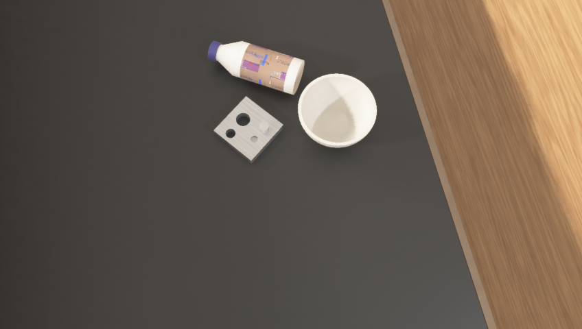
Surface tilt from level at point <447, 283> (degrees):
0
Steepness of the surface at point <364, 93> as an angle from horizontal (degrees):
76
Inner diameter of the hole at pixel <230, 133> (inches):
0.6
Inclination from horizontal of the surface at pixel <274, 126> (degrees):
0
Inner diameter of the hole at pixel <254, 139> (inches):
0.4
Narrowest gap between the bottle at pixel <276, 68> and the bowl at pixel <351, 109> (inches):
0.8
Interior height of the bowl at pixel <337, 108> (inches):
2.0
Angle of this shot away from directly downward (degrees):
18
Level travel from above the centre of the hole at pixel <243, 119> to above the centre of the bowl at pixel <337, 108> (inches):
5.5
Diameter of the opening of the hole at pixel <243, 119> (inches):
0.9
